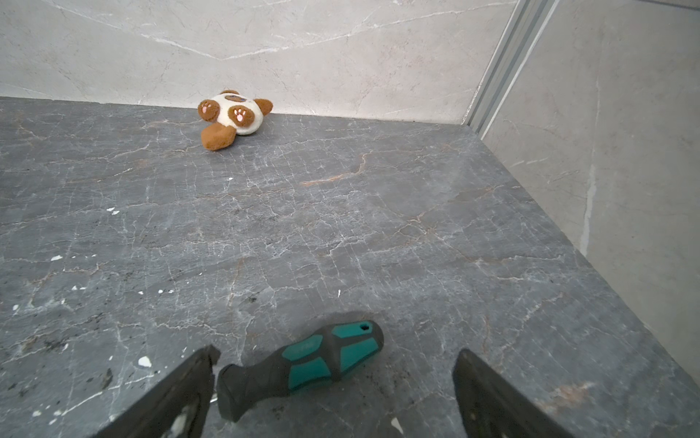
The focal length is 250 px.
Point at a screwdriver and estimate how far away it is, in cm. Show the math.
Location: (312, 362)
Opposite edges: (218, 399), (382, 332)
Size in pixels = √((382 − 218)² + (399 − 332)²) = 177 px
Physical size ≈ 9.9 cm
Distance from the camera = focal length × physical size / size in pixels = 250 × 9.9 / 177 = 14.0 cm
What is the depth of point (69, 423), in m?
0.13
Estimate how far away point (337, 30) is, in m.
0.36
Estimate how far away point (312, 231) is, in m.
0.24
